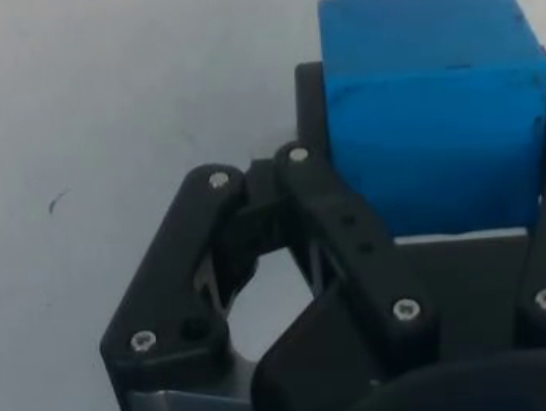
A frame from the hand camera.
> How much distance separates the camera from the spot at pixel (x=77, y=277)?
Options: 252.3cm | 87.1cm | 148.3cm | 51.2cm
51.2cm
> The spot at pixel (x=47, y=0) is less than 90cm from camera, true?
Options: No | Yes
Yes
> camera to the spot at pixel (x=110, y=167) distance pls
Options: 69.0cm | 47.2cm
47.2cm
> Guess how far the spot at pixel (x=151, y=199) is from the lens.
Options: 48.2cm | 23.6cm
48.2cm
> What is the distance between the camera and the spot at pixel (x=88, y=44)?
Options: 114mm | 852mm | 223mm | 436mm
436mm
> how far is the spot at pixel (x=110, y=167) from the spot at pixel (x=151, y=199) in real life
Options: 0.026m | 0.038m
0.026m
